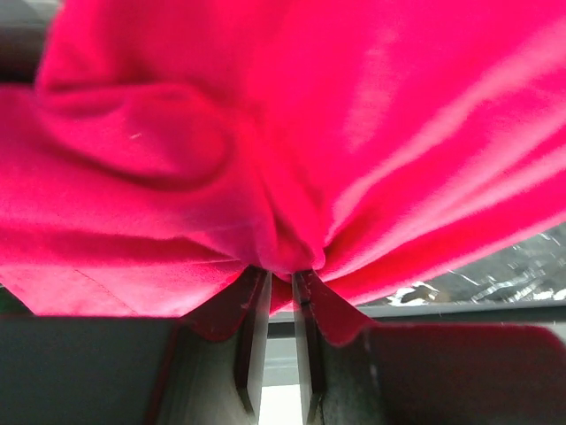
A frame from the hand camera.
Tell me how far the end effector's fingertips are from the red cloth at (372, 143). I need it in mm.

Around 66 millimeters, I'd say.

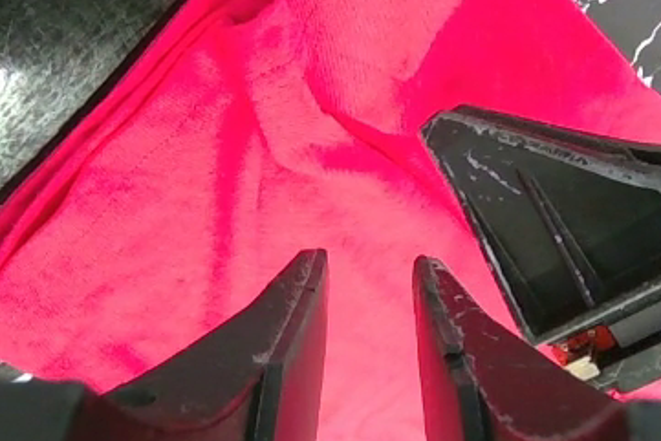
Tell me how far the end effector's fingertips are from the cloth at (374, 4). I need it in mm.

Around 116 millimeters, I'd say.

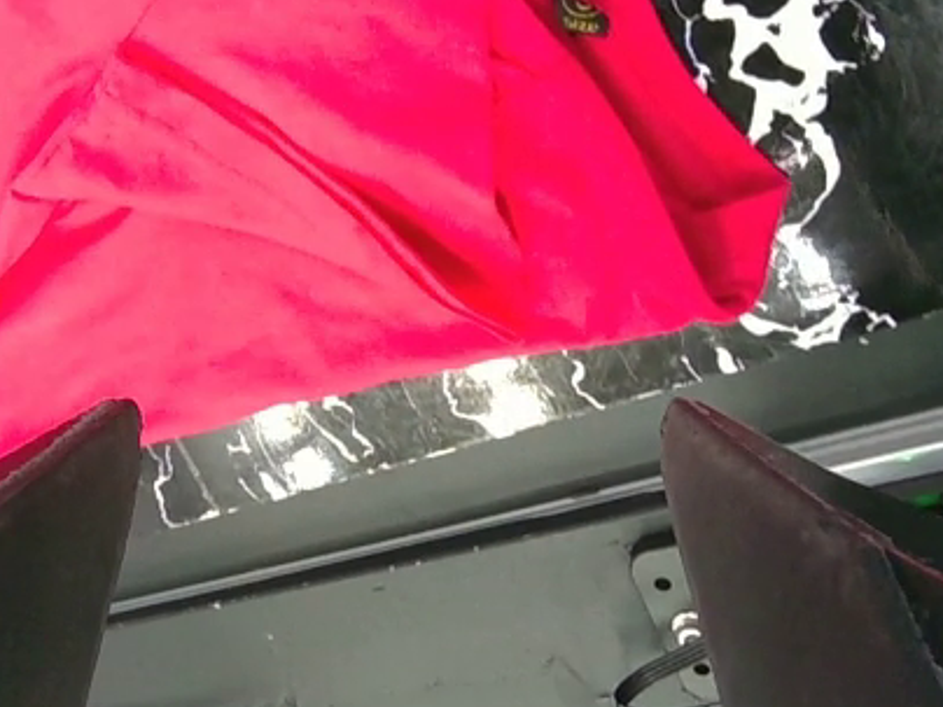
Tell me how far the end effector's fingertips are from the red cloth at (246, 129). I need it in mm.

Around 182 millimeters, I'd say.

